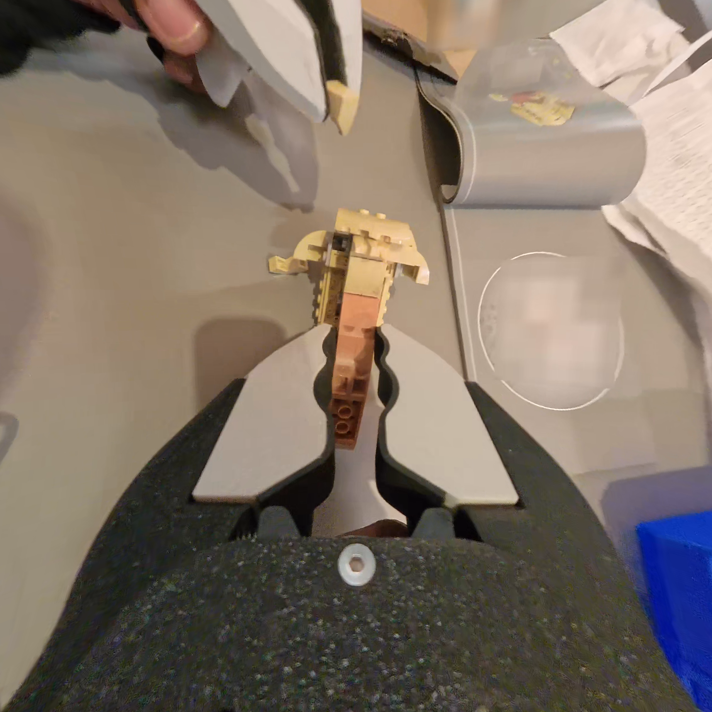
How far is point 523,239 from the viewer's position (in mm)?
215

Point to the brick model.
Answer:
[352,268]

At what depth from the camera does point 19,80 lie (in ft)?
0.58

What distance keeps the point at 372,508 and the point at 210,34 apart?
222 millimetres

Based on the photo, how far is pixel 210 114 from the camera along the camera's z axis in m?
0.19

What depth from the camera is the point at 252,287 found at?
183mm

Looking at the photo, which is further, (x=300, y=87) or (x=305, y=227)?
(x=305, y=227)

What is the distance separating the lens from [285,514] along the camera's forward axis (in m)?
0.06

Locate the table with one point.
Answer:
(126,260)

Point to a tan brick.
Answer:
(340, 104)

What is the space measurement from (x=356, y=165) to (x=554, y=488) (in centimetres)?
21.4

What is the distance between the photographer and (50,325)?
162 mm

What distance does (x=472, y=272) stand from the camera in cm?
20.5

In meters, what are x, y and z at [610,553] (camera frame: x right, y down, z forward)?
(0.045, 0.035, 0.056)

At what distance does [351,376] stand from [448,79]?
0.24m

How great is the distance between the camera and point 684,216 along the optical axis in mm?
217

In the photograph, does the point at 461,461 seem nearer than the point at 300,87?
Yes

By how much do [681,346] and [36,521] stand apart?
1.335 feet

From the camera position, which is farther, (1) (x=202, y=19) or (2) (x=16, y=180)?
(2) (x=16, y=180)

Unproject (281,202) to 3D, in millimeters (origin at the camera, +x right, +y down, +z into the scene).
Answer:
(-47, -97, 193)
